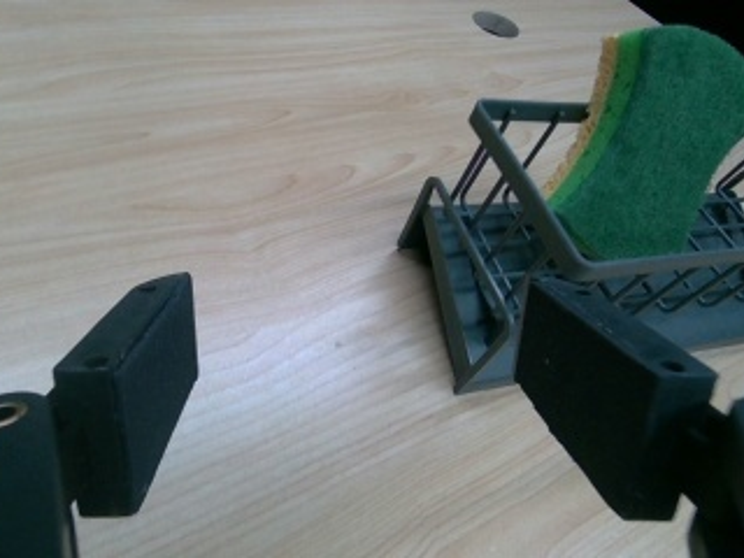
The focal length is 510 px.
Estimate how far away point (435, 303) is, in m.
0.281
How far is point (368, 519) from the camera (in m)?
0.208
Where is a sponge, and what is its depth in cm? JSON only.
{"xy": [677, 91], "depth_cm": 21.0}
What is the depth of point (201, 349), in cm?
23.7
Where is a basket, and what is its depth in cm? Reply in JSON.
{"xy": [714, 312], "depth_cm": 29.2}
